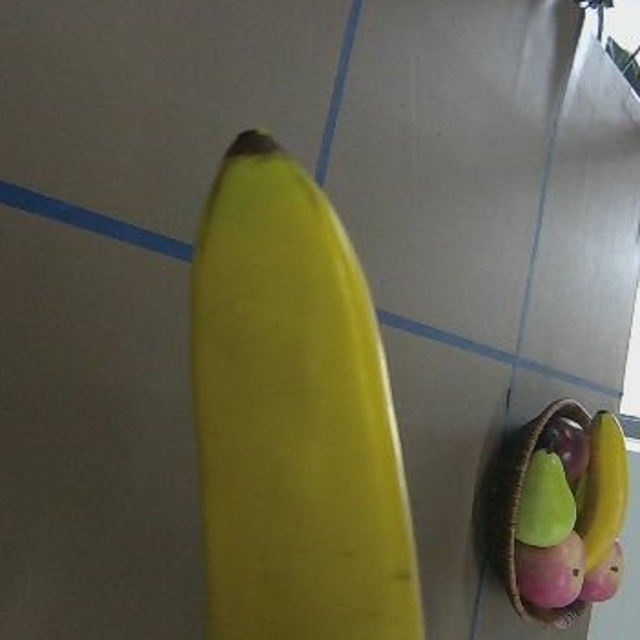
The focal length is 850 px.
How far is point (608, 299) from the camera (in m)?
1.114
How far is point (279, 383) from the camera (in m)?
0.136
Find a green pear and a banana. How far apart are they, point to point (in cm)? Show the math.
Green pear: at (546, 515), depth ~ 81.6 cm
Banana: at (312, 578), depth ~ 12.8 cm
Gap across the image ~ 32.9 cm
Depth gap = 81.6 - 12.8 = 68.8 cm
Straight-line distance = sqrt(gap across the image**2 + depth gap**2) = sqrt(32.9**2 + 68.8**2) = 76.3 cm
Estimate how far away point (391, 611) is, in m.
0.129
